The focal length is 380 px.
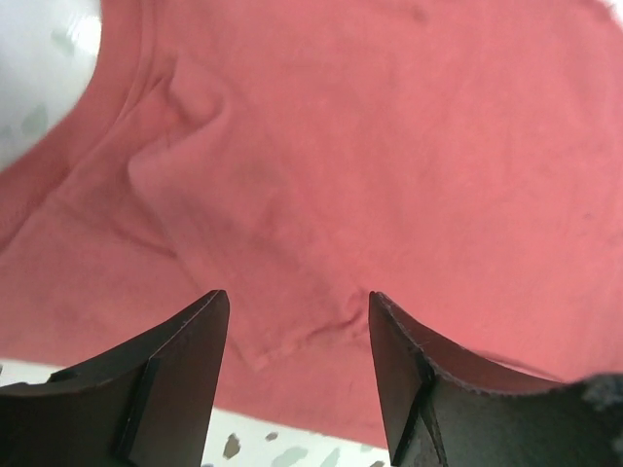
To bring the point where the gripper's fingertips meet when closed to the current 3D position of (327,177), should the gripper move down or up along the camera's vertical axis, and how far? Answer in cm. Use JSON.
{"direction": "up", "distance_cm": 6.2}

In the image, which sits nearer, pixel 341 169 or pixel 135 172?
pixel 135 172

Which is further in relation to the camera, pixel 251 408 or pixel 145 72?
pixel 251 408

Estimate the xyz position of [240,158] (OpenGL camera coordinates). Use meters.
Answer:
(-0.045, 0.046, -0.221)

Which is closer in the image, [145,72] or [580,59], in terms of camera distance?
[145,72]

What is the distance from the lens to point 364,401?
0.956 feet

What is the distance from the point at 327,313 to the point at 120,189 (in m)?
0.151

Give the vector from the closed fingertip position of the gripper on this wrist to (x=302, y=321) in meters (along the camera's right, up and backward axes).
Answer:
(-0.002, -0.033, -0.110)

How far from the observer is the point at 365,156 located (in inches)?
9.69

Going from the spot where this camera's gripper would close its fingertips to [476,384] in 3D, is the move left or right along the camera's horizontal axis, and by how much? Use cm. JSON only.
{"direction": "right", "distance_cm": 3.5}

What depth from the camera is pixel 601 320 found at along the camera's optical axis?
36.7 centimetres

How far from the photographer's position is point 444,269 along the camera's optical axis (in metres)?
0.289

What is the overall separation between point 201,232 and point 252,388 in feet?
0.374

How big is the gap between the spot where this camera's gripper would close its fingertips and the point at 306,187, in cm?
10.5

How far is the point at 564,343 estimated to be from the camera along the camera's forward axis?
14.02 inches

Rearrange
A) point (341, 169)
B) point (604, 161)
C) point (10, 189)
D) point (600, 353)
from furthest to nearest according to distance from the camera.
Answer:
point (600, 353) → point (604, 161) → point (341, 169) → point (10, 189)

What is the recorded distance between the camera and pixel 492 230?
0.968 feet

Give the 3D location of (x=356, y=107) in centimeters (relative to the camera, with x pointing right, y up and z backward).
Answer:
(2.4, 8.1, -23.7)

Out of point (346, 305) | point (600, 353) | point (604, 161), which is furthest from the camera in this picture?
point (600, 353)

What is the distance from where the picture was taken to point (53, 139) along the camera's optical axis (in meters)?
0.188

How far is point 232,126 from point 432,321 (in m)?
0.206

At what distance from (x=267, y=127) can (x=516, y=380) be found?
19.1 centimetres

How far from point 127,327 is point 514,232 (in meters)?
0.288

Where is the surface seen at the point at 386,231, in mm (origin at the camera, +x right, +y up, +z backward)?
(48, 4, -264)

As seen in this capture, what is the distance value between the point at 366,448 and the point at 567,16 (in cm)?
36.1

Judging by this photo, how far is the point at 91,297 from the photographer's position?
0.211 meters

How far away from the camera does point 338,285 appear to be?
0.856 ft
